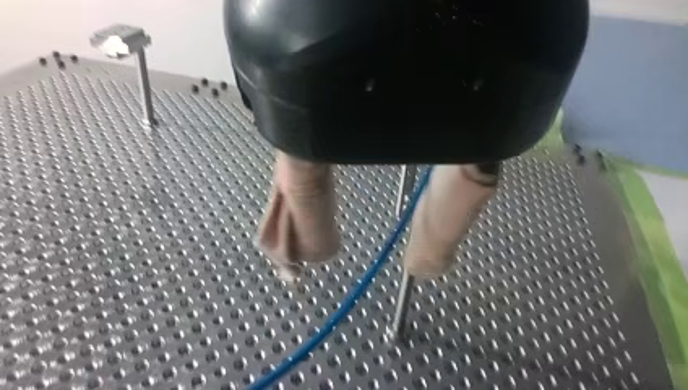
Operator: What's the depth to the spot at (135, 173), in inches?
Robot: around 20.3 inches
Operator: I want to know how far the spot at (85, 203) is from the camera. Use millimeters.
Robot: around 466 millimeters
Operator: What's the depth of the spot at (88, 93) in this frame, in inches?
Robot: around 25.9 inches
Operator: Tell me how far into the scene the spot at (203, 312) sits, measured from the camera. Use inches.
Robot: around 14.6 inches
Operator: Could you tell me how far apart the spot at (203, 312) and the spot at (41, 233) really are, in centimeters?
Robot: around 17.5 centimeters
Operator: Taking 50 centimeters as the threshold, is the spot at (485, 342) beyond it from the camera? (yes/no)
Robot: no
